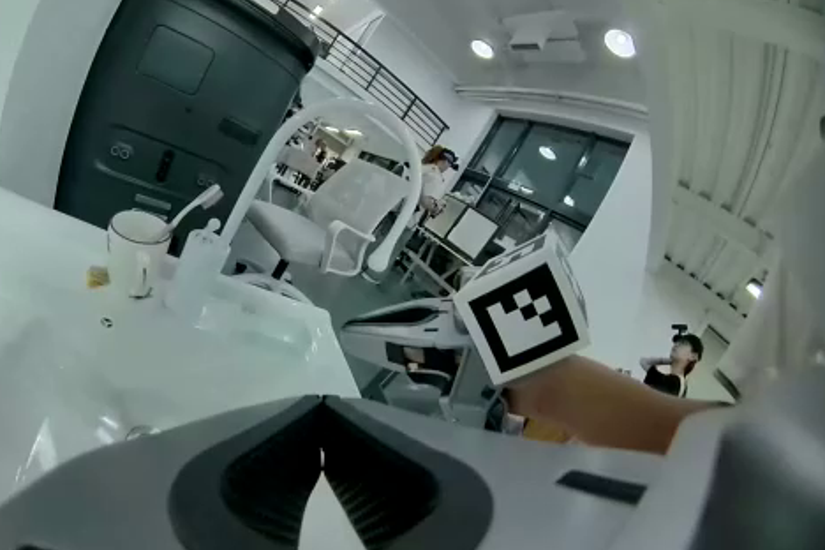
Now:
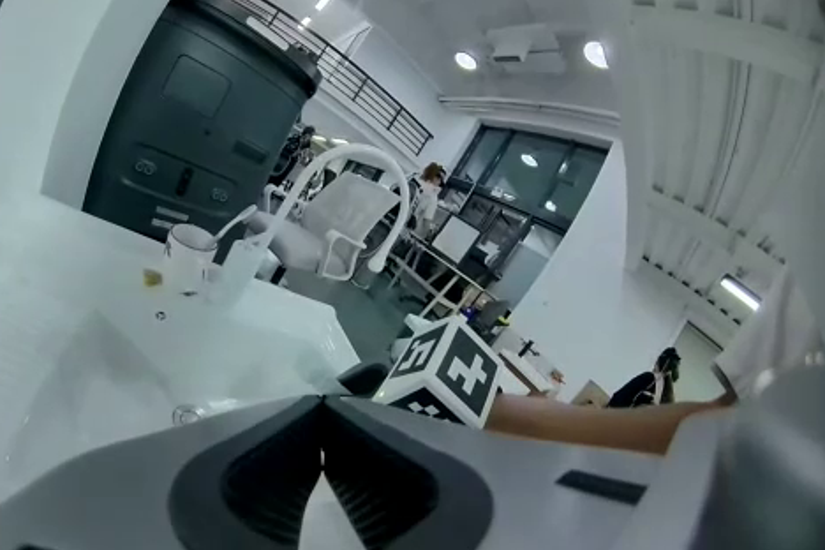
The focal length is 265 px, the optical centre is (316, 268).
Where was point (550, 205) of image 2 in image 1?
[569, 200]
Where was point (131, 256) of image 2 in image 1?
[80, 251]
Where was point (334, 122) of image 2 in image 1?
[347, 113]
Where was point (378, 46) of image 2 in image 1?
[391, 35]
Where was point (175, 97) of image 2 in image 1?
[152, 72]
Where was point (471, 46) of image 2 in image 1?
[487, 34]
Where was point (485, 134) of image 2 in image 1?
[502, 126]
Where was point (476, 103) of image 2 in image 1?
[493, 92]
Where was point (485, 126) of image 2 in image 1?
[502, 116]
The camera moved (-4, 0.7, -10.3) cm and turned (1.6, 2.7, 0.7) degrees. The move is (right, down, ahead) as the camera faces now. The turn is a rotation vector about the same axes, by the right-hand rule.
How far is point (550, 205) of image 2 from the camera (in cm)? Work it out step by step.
Match in image 1: (569, 200)
Lens distortion: too large to triangulate
Depth by eye ≈ 401.1 cm
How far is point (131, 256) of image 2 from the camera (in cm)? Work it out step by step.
Match in image 1: (80, 251)
Lens distortion: too large to triangulate
Depth by eye ≈ 38.5 cm
